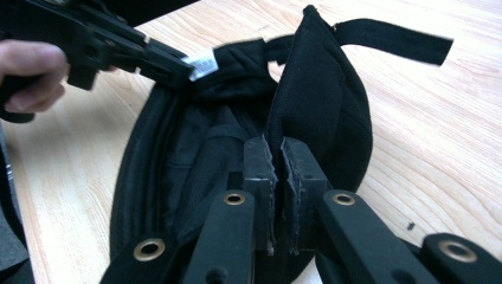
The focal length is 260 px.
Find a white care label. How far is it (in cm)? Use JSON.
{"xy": [203, 62], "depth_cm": 21.7}
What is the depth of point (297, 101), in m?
0.105
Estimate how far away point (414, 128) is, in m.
0.217
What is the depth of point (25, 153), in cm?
23.9
